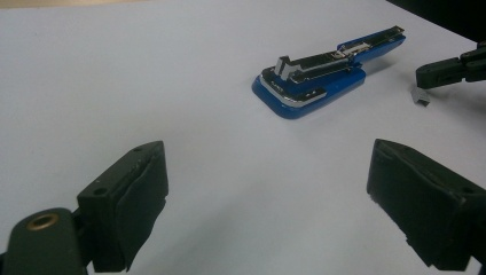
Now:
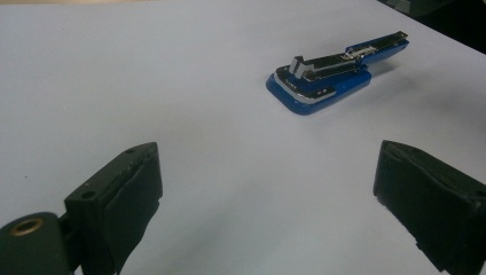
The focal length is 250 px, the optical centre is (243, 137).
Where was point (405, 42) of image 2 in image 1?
[401, 38]
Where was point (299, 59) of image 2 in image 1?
[285, 59]
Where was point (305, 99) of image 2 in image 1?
[293, 102]
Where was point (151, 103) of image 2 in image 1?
[128, 112]
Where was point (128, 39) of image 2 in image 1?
[107, 44]
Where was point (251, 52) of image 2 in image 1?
[238, 53]
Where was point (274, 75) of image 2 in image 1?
[260, 77]
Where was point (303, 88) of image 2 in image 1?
[290, 91]
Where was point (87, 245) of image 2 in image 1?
on the gripper
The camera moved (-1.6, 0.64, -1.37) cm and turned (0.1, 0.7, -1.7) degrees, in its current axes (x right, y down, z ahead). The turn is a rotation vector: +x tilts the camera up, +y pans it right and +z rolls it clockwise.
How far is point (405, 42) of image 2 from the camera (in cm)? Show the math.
In image 1: (401, 38)
Lens distortion: small
With the camera's turn undone = (401, 38) rotated by (-0.1, -0.7, 1.7) degrees = (399, 44)
Shift in x = 399 - 405 = -6 px, too small to triangulate
Depth by eye ~ 32.2 cm
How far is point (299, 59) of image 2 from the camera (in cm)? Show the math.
In image 1: (285, 59)
Lens distortion: small
With the camera's turn undone = (285, 59) rotated by (-0.1, -0.7, 1.7) degrees = (284, 61)
Shift in x = 284 - 299 = -15 px
Pixels from centre = 284 - 243 = 41 px
Depth = (focal length * move right - pixels from centre * move ahead) / shift = (250 * (-1.6) - 41 * (-1.37)) / (-15) = (-400 - (-56.17)) / (-15) = -343.83 / (-15) = 22.9 cm
